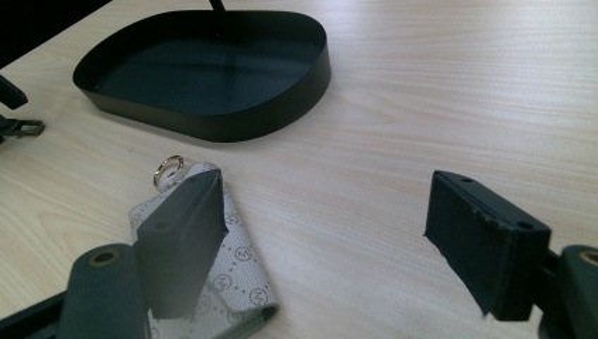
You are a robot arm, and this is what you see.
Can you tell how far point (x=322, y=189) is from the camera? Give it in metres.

It's 0.196m away.

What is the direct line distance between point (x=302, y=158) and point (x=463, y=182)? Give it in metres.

Roughly 0.138m in a straight line.

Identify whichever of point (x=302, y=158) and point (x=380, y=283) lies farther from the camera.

Point (x=302, y=158).

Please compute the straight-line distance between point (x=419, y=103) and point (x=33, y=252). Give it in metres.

Best guess: 0.298m.

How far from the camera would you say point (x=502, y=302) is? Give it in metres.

The depth is 0.069m.

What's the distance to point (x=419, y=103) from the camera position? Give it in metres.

Roughly 0.225m from the viewpoint.

